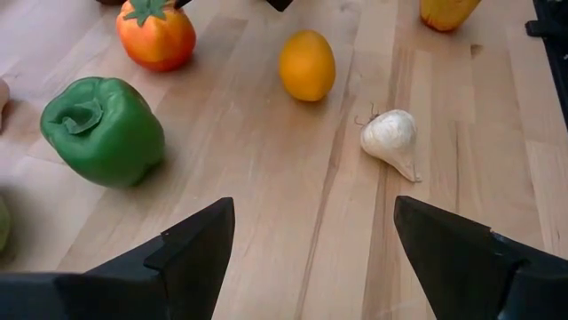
(1) If I poke the green pepper seen at column 99, row 124 on its right side, will it slide toward the centre of the photo?
Solution: no
(2) Which side of the green pepper seen at column 99, row 124, left or right in the image, would need padding to protect it from a sideways knock against the lemon seen at column 306, row 63?
Solution: right
(3) Using screen coordinates where y increases downward, is the dy needed to move a cursor from the green pepper seen at column 99, row 124 to the lemon seen at column 306, row 63 positive or negative?
Solution: negative
